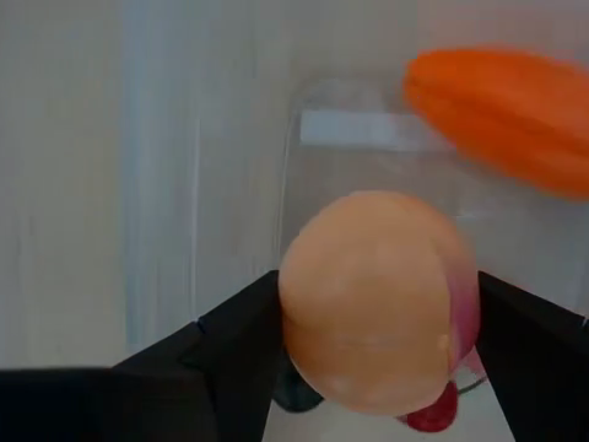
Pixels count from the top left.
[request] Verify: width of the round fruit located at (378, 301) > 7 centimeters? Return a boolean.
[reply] false
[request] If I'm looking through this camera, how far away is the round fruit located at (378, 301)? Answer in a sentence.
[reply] The z-distance from the camera to the round fruit located at (378, 301) is 3.2 inches.
